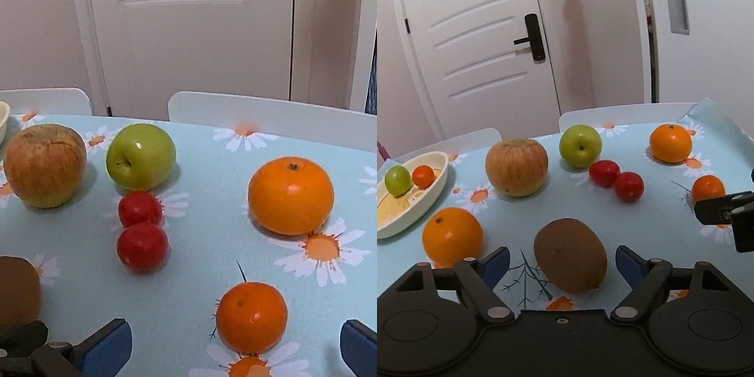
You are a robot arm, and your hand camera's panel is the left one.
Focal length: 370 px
The real width of the small orange at 252,317 is roughly 4 cm.
